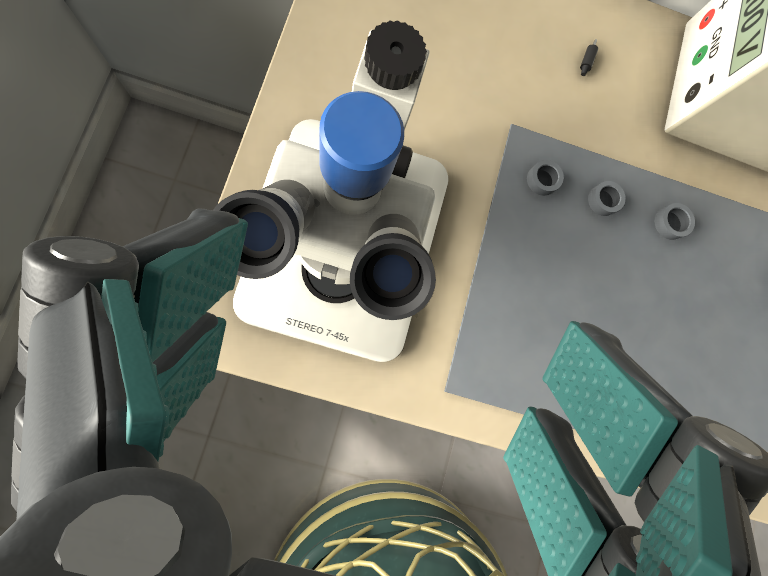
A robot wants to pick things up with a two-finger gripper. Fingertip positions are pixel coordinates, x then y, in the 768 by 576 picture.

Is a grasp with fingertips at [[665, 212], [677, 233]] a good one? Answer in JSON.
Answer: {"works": false, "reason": "too_narrow"}

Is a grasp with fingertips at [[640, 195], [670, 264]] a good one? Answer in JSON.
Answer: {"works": false, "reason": "slips"}

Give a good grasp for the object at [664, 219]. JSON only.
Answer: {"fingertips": [[659, 199], [683, 247]]}

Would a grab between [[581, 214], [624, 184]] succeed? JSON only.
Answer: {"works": true}

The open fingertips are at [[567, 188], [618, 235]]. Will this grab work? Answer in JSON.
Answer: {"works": false, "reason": "slips"}

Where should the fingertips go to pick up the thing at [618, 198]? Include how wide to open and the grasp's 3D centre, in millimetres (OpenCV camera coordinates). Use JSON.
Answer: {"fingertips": [[589, 178], [617, 221]], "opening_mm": 58, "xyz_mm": [249, -100, 522]}

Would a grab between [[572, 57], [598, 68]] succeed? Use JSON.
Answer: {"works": true}

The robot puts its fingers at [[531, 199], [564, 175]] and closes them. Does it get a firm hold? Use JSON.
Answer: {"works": true}

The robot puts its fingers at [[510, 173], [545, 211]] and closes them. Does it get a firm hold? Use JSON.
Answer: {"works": false, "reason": "slips"}

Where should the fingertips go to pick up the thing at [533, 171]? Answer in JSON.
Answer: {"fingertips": [[526, 160], [559, 199]]}

